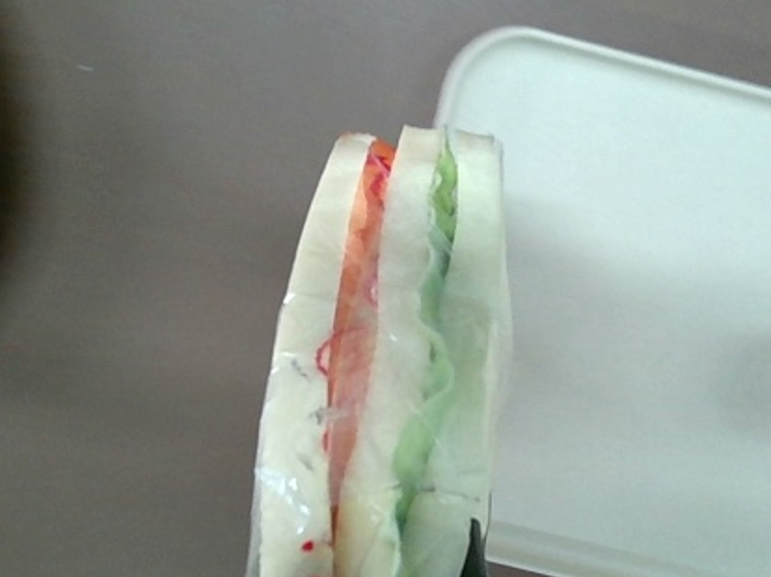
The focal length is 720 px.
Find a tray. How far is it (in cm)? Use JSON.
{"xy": [719, 235], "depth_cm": 34.2}
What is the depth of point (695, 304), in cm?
35.0
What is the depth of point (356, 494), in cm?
13.3
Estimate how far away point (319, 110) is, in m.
0.343
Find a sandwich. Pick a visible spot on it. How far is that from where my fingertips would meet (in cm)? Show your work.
Where the fingertips would meet: at (367, 523), depth ≈ 16.3 cm
Sandwich: at (392, 337), depth ≈ 15.5 cm
Ahead = object depth − fingertip depth = 15.5 − 16.3 = -0.8 cm
Right of the fingertips ≈ 0.6 cm
Down from the fingertips ≈ -4.3 cm
Distance = √(ahead² + right² + down²) = √((-0.8)² + 0.6² + (-4.3)²) = 4.4 cm
